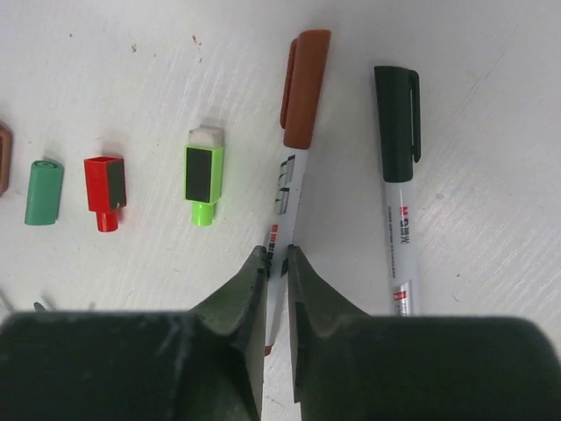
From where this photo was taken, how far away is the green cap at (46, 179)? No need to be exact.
6 in.
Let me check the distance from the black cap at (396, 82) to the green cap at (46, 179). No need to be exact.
6 in.
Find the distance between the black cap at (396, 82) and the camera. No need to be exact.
5 in.
